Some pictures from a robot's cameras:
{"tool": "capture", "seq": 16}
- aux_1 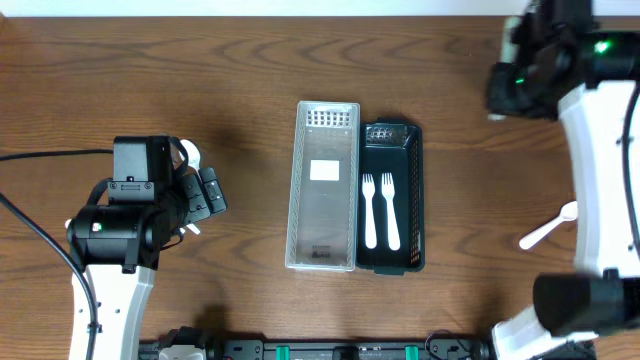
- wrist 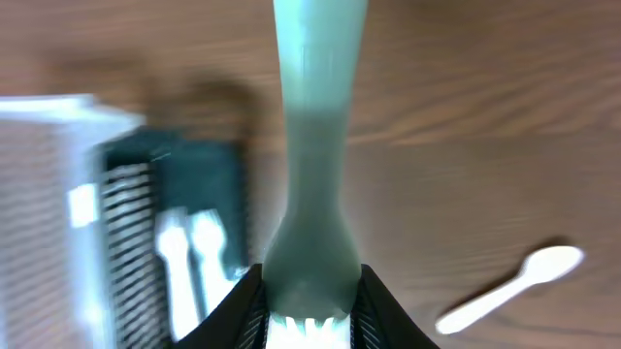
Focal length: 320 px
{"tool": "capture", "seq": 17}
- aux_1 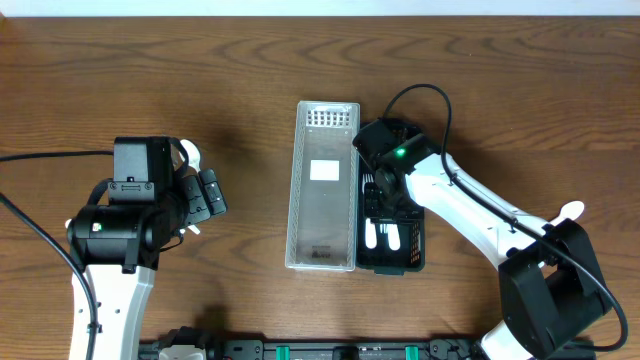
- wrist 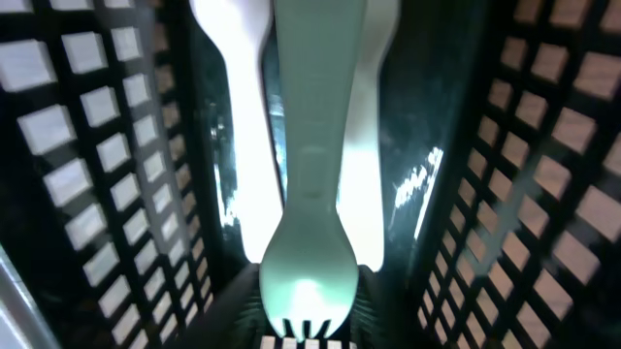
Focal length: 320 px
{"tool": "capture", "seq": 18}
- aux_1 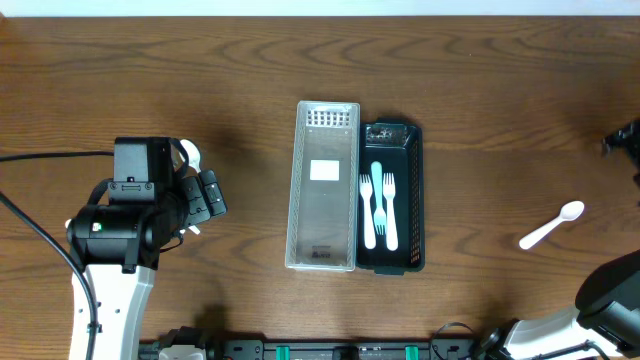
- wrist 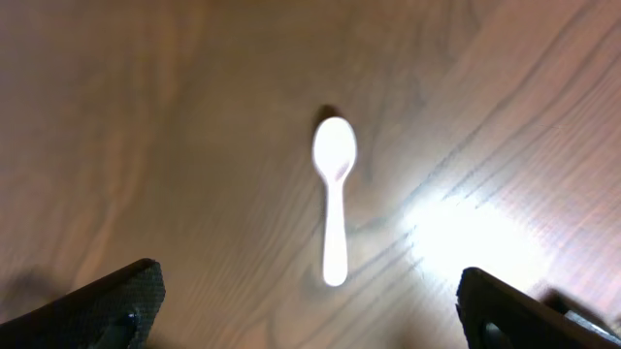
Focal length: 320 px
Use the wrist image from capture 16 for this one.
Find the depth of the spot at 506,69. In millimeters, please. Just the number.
325
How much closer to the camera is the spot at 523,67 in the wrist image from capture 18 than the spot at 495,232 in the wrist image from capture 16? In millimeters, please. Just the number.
114
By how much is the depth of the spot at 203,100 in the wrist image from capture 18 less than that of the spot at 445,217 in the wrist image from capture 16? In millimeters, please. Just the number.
84
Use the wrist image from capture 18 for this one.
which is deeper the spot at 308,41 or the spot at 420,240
spot at 420,240
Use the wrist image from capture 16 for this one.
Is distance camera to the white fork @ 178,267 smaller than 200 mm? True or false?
false
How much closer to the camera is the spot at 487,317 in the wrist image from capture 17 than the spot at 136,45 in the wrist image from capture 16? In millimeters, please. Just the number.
255
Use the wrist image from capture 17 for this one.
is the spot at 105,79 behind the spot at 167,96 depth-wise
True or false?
false
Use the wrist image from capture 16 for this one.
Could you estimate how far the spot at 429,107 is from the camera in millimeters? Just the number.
336
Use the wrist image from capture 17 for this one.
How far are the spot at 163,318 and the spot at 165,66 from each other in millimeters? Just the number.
87
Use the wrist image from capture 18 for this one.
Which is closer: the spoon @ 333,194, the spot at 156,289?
spot at 156,289
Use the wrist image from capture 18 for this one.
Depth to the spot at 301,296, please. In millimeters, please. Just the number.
316
